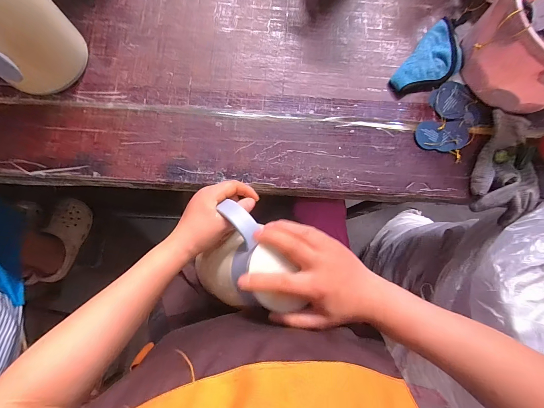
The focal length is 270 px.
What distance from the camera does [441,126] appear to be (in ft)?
1.573

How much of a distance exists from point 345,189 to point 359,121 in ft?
0.404

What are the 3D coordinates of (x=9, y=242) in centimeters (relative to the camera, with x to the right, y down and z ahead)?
(-60.7, 9.0, 62.5)

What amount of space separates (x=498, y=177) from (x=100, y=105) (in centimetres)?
67.6

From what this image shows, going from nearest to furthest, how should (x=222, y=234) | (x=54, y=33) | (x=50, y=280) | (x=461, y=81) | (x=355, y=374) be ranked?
1. (x=355, y=374)
2. (x=222, y=234)
3. (x=54, y=33)
4. (x=461, y=81)
5. (x=50, y=280)

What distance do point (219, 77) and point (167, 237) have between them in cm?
29.9

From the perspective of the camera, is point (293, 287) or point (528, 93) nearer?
point (293, 287)

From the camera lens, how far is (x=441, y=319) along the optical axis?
28.6 cm

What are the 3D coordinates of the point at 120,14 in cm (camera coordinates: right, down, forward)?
(-27.1, -33.9, 48.3)

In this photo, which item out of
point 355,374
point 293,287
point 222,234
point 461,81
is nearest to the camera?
point 355,374

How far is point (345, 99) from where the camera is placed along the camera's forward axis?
48.2cm

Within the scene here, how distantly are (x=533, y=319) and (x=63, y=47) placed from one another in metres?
0.778

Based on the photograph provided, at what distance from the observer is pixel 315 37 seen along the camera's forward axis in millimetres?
500

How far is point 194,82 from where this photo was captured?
47.0 cm

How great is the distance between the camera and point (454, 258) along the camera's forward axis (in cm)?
55.6

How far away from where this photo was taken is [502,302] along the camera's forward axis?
369 mm

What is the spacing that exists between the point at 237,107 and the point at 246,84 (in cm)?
4.5

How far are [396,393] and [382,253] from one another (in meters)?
0.674

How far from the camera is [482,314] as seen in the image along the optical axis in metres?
0.386

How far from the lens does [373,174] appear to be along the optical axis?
46.1 centimetres

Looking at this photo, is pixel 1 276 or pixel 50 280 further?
pixel 50 280

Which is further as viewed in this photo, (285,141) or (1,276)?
(1,276)

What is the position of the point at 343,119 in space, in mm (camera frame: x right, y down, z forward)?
(126, -149, 474)
